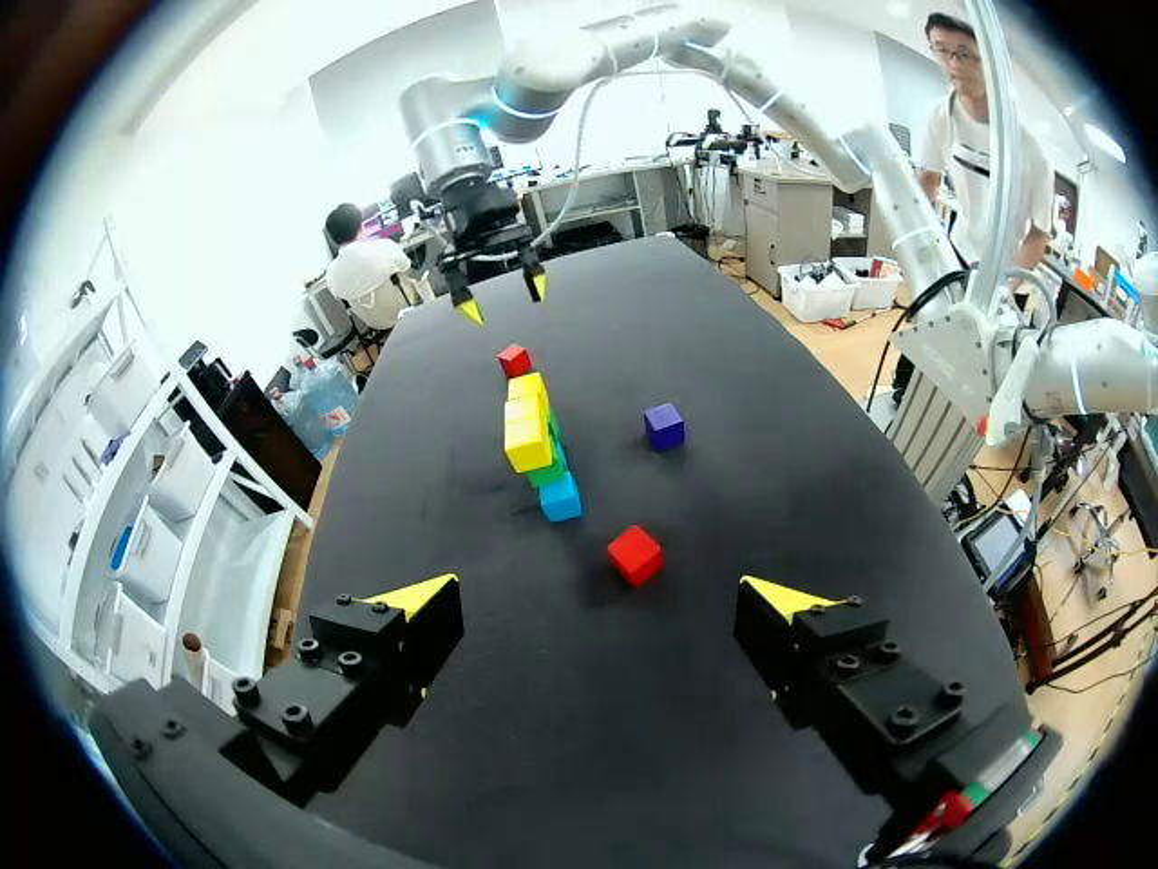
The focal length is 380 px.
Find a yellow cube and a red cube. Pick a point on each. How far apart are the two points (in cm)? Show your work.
Yellow cube: at (525, 435), depth ≈ 29.4 cm
Red cube: at (637, 556), depth ≈ 27.2 cm
Gap across the image ≈ 12.4 cm
Depth gap = 29.4 - 27.2 = 2.2 cm
Distance = √(gap across the image² + depth gap²) = √(12.4² + 2.2²) = 12.6 cm
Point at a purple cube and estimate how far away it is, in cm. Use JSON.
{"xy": [664, 424], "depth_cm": 35.6}
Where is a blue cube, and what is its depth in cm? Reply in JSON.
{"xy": [561, 502], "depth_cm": 32.2}
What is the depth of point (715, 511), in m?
0.316
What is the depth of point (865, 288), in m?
1.641
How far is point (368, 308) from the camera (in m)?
1.790
